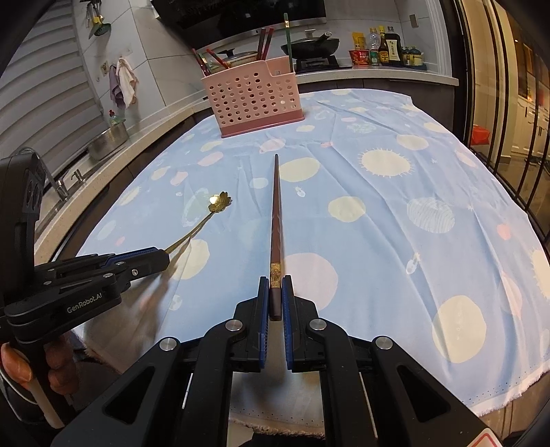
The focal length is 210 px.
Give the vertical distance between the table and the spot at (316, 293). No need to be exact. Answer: Its height is 0 inches.
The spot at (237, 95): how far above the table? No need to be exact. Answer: It's 3 inches up.
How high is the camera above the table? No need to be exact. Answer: It's 5 inches up.
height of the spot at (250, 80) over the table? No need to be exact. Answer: It's 4 inches up.
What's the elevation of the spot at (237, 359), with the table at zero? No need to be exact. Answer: Its height is 2 inches.
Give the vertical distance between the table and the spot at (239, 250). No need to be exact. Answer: It's 0 inches up.
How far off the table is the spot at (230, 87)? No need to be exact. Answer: It's 4 inches up.
